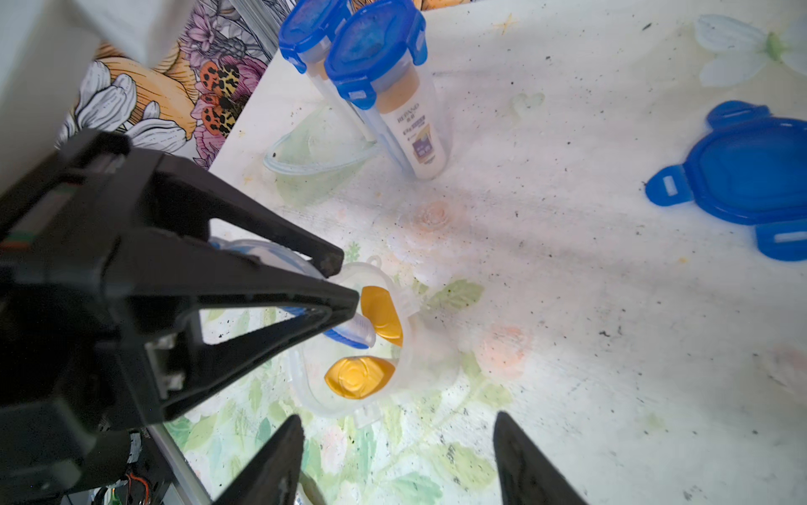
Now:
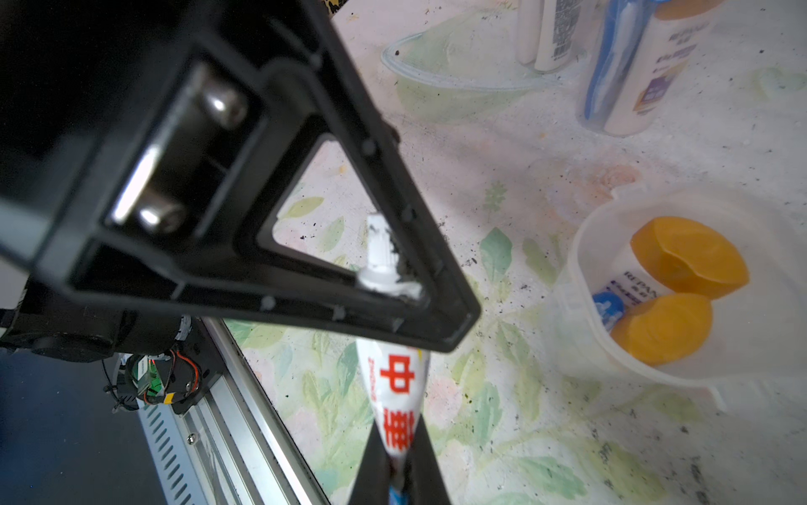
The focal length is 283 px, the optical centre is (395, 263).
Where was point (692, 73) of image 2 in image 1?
[471, 113]
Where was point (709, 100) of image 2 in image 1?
[485, 132]
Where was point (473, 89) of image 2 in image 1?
[328, 170]
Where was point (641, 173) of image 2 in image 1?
[448, 204]
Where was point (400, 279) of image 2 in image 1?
moved
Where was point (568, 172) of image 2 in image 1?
[400, 219]
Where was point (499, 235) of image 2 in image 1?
hidden
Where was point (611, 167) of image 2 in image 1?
[427, 205]
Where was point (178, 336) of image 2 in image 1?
[130, 459]
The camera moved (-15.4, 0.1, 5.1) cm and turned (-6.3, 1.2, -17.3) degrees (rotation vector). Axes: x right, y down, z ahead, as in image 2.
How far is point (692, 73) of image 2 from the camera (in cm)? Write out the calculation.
In image 1: (471, 113)
Lens distortion: small, but non-square pixels can throw off triangulation
Depth by eye ≈ 27.8 cm
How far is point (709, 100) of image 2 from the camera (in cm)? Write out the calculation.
In image 1: (485, 132)
Lens distortion: small, but non-square pixels can throw off triangulation
Depth by eye ≈ 26.5 cm
